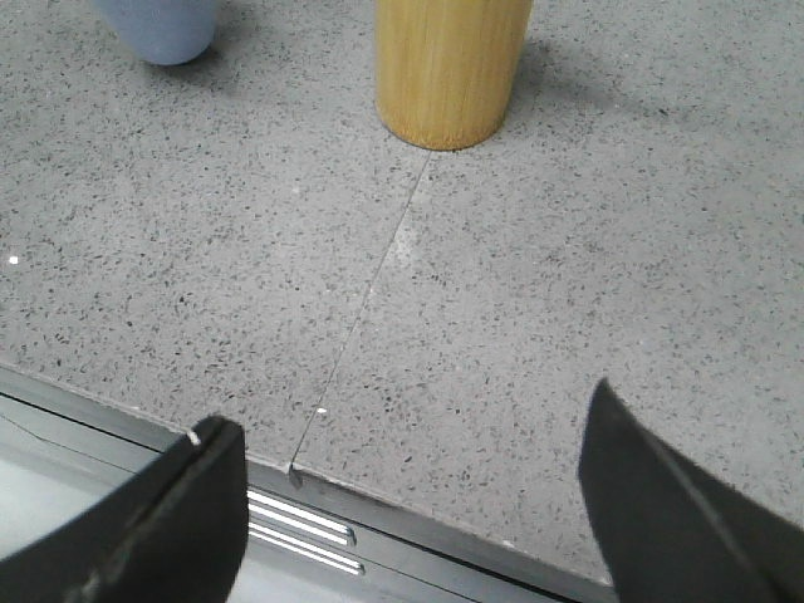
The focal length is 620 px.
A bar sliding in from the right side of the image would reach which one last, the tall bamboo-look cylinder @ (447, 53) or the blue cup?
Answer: the blue cup
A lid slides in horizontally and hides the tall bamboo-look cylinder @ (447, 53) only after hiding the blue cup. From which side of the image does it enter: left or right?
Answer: left
